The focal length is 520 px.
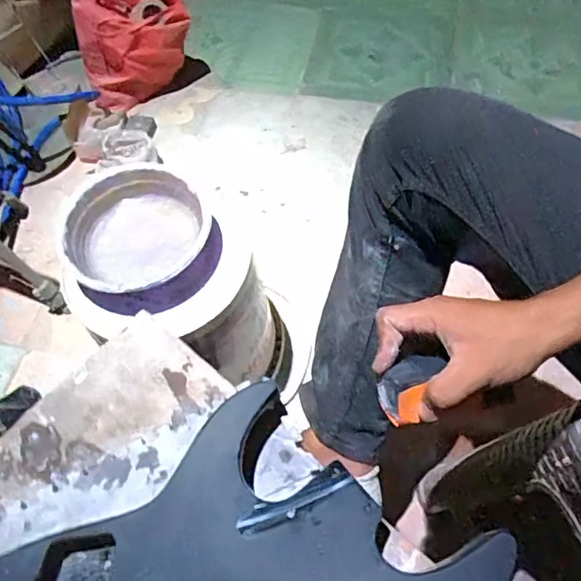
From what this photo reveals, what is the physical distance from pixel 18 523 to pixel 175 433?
159 mm

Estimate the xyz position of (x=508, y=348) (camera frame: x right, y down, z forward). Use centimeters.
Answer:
(15.1, 4.0, 36.8)

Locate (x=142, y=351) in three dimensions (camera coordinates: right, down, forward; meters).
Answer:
(-0.162, 0.066, 0.574)

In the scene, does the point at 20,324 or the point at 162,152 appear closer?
the point at 20,324

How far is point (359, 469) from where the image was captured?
2.090 ft

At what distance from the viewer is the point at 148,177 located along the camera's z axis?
2.410ft

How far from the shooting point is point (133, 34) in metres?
1.170

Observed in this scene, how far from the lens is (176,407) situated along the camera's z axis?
1.781ft

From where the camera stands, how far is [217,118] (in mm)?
1320

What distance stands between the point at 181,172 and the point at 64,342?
47.5 centimetres

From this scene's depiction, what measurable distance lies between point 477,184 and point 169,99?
3.556 feet

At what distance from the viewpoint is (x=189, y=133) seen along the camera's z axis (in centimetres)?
130.5

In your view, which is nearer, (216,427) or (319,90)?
(216,427)

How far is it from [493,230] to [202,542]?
0.362 m

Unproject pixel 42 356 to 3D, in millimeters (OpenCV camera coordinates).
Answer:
(-475, 125, 1001)

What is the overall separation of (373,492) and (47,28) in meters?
1.344

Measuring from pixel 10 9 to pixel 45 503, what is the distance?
1207 mm

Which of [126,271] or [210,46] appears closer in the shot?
[126,271]

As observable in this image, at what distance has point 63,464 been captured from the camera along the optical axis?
0.519 meters

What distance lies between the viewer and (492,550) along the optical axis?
1.366 ft

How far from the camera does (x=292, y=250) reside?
3.688 ft

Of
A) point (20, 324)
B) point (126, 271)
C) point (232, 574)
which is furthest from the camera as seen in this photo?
point (20, 324)

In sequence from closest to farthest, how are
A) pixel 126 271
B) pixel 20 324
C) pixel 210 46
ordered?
1. pixel 126 271
2. pixel 20 324
3. pixel 210 46
